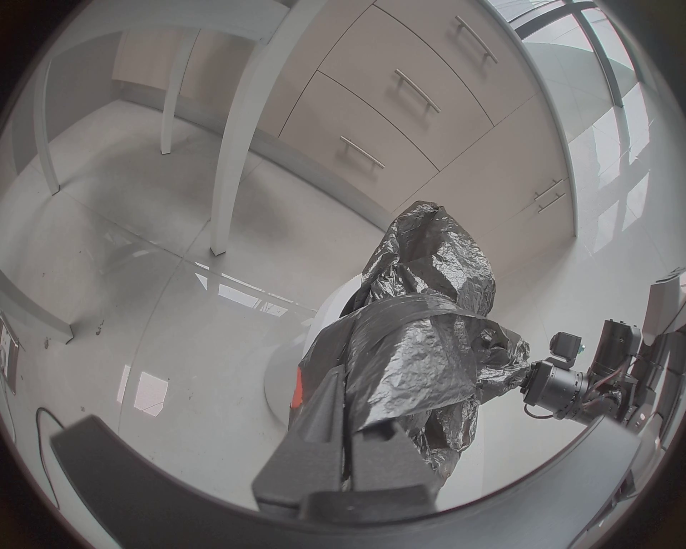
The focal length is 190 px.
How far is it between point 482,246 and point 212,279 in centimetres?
97.6

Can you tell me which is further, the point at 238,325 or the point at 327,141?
the point at 327,141

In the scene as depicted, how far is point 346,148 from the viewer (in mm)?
476

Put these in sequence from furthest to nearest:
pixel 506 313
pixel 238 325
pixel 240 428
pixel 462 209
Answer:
pixel 506 313 > pixel 462 209 > pixel 238 325 > pixel 240 428

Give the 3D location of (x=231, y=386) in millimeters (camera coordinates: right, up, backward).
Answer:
(-181, -184, -250)

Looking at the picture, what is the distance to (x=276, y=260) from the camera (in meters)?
0.42

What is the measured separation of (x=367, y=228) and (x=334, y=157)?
304 mm

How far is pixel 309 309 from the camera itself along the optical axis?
1.346 ft

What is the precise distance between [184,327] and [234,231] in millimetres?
233

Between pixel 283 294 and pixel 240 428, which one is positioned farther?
pixel 283 294

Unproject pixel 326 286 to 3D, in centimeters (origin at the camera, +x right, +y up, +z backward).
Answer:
(-3.8, -2.8, -47.1)

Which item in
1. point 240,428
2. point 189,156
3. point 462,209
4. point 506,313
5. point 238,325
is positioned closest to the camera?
point 240,428

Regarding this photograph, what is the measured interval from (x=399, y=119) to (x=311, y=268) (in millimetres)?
466

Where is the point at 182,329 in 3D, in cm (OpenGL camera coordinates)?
(-26.5, -8.9, -24.2)

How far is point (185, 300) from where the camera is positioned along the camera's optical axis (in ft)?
0.87

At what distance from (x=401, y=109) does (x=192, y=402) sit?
0.75 meters

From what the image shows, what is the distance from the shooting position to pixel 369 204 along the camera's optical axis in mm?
682

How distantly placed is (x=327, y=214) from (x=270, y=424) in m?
0.59

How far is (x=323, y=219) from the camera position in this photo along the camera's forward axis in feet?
1.92

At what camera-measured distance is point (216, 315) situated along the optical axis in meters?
0.29

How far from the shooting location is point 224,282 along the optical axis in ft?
1.06

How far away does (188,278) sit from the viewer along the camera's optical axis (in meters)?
0.28

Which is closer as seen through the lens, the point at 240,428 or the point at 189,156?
the point at 240,428
